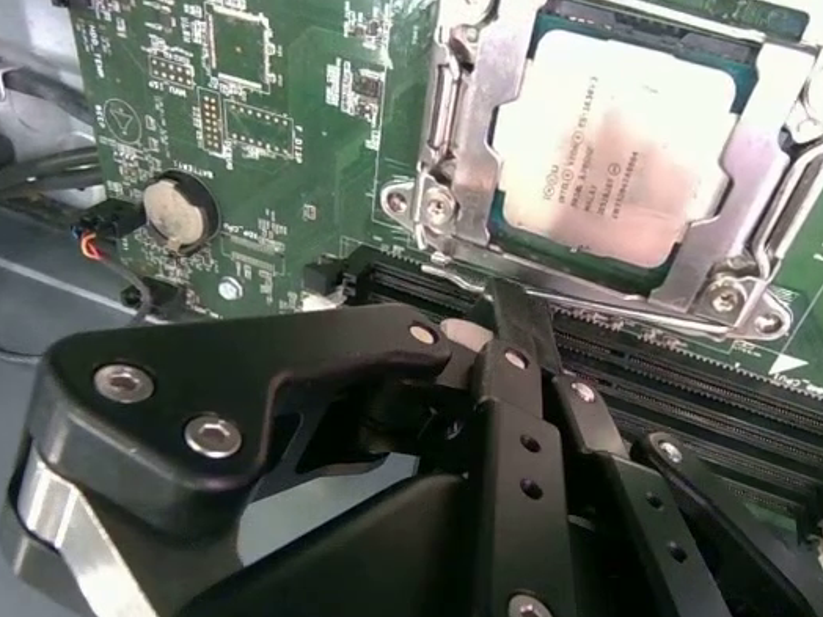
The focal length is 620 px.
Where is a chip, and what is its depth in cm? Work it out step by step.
Position in the image: (614, 132)
Edges: (497, 118), (726, 180)
Apparent size = √((726 − 497)² + (180 − 118)²) = 237 px
Real size ≈ 4.9 cm
Distance = focal length × real size / apparent size = 620 × 4.9 / 237 = 12.8 cm
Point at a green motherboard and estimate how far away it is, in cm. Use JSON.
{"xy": [275, 88], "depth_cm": 15.4}
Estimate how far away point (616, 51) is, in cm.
11.8
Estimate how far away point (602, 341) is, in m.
0.162
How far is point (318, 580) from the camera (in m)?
0.066
